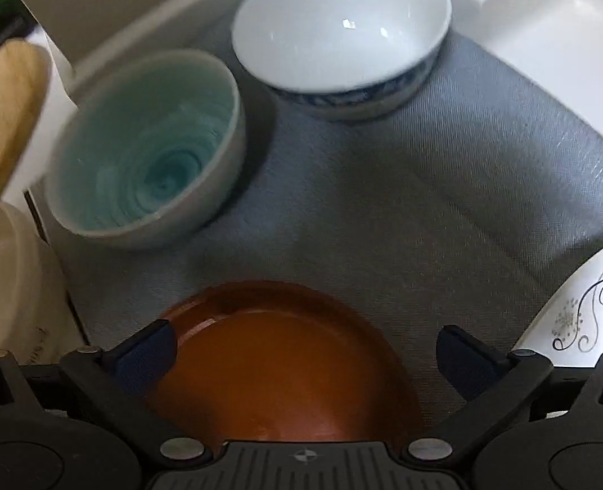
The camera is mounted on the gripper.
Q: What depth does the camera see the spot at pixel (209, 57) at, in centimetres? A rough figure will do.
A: 19 centimetres
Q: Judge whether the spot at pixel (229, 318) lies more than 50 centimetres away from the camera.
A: no
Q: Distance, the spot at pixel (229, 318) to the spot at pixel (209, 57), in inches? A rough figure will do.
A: 5 inches
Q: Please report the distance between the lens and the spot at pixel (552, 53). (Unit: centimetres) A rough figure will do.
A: 22 centimetres
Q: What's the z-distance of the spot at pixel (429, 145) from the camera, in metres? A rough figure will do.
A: 0.21 metres
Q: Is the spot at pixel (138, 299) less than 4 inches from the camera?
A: no
